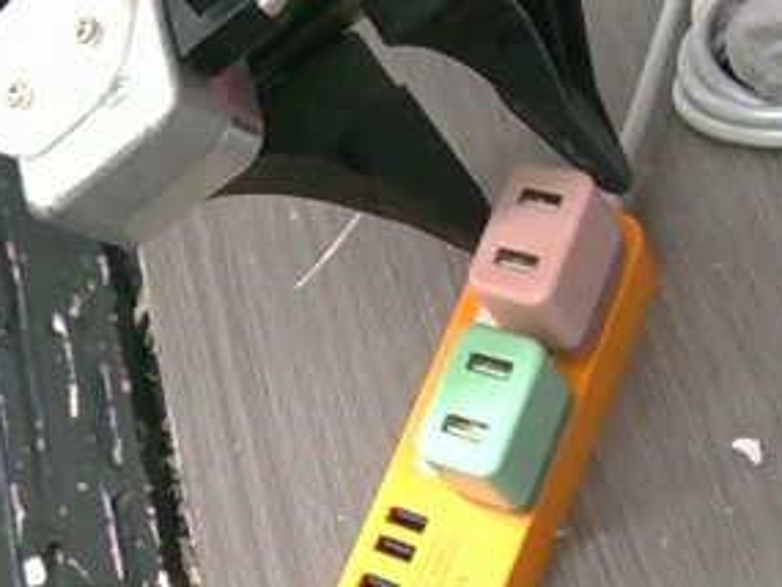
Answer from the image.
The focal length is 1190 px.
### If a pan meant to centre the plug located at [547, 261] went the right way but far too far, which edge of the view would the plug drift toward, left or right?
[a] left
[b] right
[a] left

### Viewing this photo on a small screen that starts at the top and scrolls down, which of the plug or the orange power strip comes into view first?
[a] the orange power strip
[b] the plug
[b] the plug

